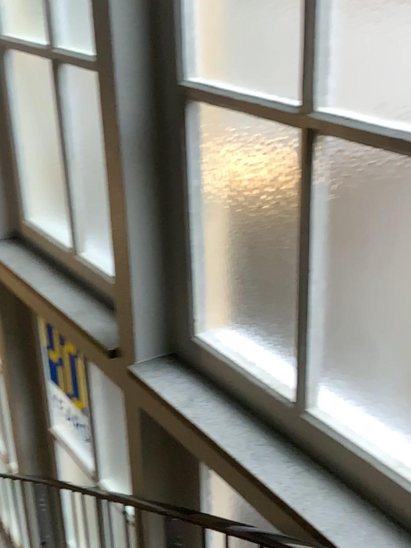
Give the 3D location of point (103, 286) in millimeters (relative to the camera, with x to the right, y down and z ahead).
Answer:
(-455, 57, 3612)

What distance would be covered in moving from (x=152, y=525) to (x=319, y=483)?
1271 mm

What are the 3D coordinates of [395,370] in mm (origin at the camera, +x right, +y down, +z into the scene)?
(479, 242, 2005)

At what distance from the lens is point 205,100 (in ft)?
8.14

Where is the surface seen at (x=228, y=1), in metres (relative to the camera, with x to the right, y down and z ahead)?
(0.07, -0.85, 2.59)

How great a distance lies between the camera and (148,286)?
290 cm

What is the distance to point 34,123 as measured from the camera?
4128 millimetres

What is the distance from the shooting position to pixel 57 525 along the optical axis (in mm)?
4079

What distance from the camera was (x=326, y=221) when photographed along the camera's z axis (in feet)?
7.06

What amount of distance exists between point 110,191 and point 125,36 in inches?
20.6

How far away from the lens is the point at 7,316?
464cm

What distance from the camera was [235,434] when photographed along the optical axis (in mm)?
2497

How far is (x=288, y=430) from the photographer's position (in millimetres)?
2401

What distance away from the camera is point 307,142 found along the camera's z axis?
6.95ft

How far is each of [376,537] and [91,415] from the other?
2319mm
